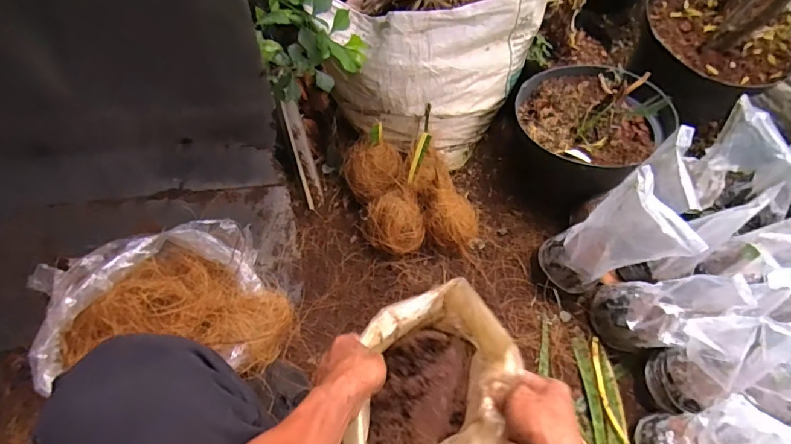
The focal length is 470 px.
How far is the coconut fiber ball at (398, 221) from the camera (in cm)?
74.0
